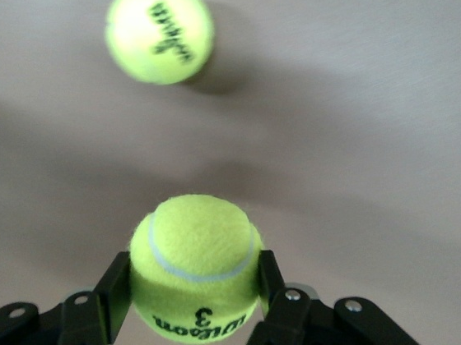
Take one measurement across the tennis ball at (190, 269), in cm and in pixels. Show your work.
True span ≈ 5.5 cm
Edges: (131, 269), (258, 269)
Span in the image = 258 - 131 = 127 px
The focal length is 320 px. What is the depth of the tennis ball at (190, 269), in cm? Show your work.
Distance = focal length × true span / span in the image = 320 × 5.5 / 127 = 13.9 cm
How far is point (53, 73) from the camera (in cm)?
28.2
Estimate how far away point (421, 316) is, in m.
0.250
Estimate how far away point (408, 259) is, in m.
0.242
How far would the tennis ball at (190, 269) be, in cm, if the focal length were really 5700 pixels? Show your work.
Distance = focal length × true span / span in the image = 5700 × 5.5 / 127 = 246.9 cm
